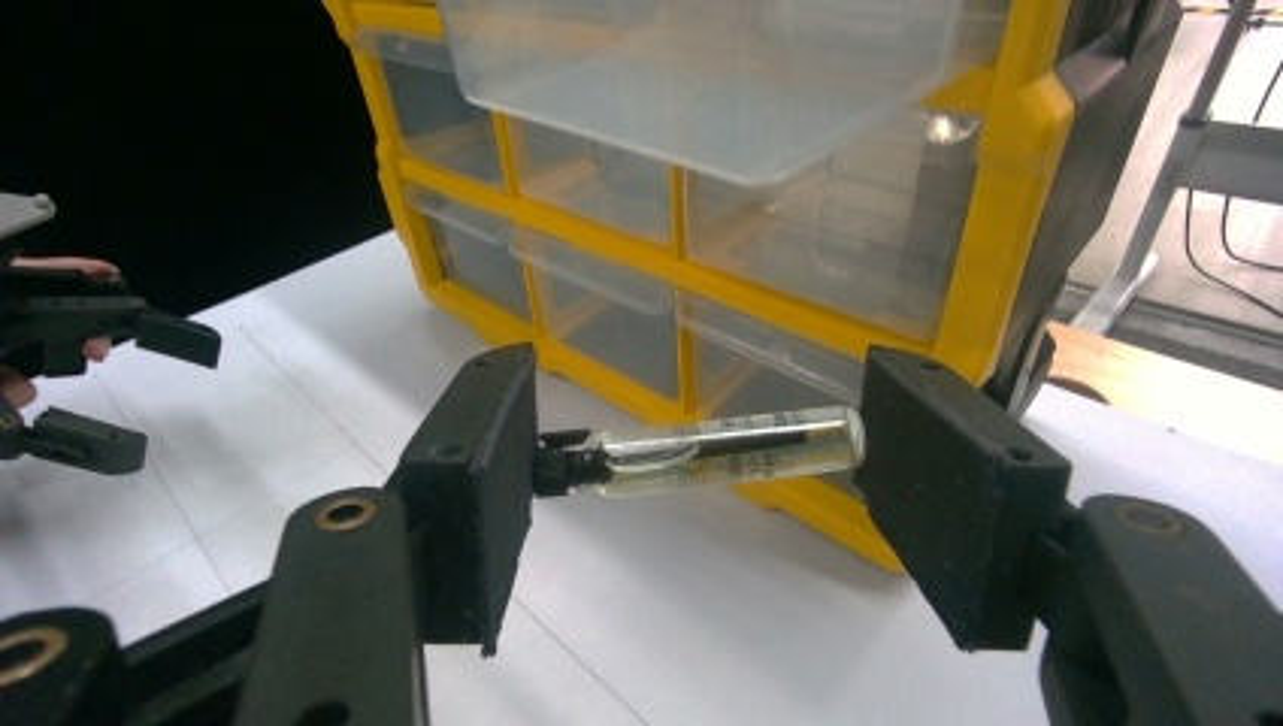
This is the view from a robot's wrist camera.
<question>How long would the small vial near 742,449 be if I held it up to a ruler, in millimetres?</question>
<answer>That's around 35 millimetres.</answer>
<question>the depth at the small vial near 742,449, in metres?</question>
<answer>Estimated at 0.083 metres.</answer>
